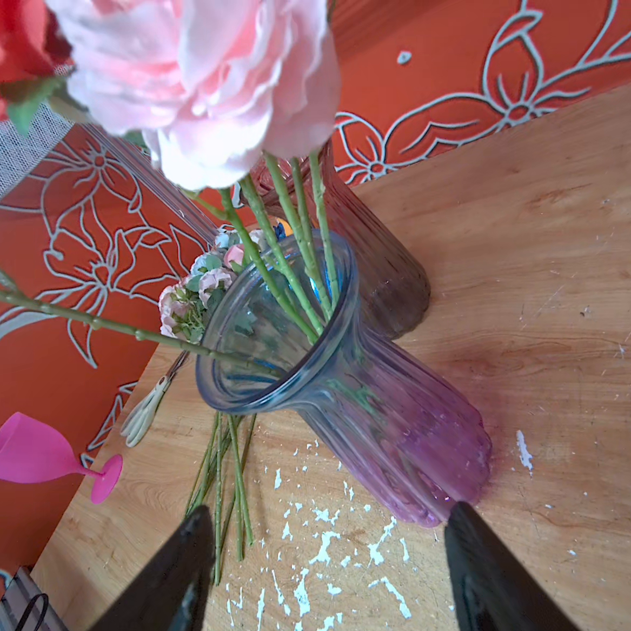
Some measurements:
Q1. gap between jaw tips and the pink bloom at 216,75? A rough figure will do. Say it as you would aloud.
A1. ten centimetres

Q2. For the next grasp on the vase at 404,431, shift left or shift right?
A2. right

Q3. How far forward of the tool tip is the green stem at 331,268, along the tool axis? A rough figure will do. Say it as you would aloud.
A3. eleven centimetres

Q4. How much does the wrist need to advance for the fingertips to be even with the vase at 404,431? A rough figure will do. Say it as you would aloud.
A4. ten centimetres

